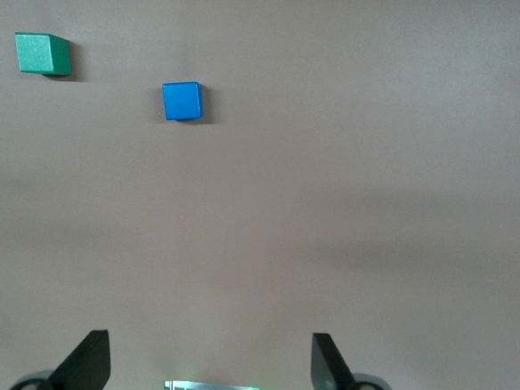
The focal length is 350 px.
Tell me the sideways offset of the deep-blue cube located at <182, 95> relative to the end effector. Measure in centimeters.

left 6.2 centimeters

Along the line the hand is pointing, how far ahead of the fingertips does the deep-blue cube located at <182, 95> lie? Measure in centimeters.

~34.5 centimeters

